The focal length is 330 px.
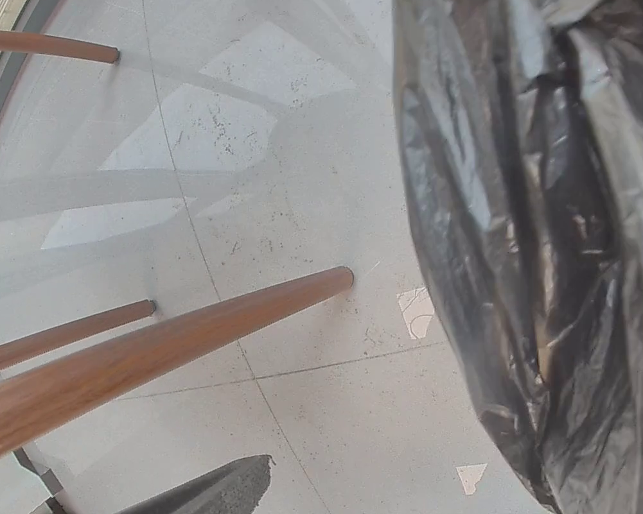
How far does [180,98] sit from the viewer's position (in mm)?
434

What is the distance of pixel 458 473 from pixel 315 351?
0.811 ft

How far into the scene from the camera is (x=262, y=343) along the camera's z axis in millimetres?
452

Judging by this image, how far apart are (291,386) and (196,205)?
0.277 m

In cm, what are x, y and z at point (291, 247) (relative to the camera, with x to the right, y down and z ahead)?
(-3.5, -1.2, 40.7)

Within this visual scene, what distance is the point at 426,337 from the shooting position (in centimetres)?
34.4

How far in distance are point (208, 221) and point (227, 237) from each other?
3.6cm

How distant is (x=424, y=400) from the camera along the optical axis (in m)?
0.355

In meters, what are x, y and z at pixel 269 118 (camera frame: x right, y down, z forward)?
(-0.064, -0.158, 0.383)

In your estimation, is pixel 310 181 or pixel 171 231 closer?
pixel 310 181

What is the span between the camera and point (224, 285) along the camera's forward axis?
0.470 meters

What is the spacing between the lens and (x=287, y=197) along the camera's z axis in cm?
39.6

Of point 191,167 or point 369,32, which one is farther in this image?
point 191,167

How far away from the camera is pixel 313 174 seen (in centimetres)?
37.5

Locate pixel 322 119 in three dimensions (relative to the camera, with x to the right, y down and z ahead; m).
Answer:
(-0.004, -0.146, 0.353)

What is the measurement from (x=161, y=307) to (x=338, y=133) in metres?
0.400

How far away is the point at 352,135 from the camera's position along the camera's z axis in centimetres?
34.2

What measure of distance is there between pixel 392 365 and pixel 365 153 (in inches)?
9.35

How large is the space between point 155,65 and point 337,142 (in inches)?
12.20

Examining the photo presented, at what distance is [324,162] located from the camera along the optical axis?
364 mm

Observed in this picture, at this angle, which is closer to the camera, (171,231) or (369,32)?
(369,32)
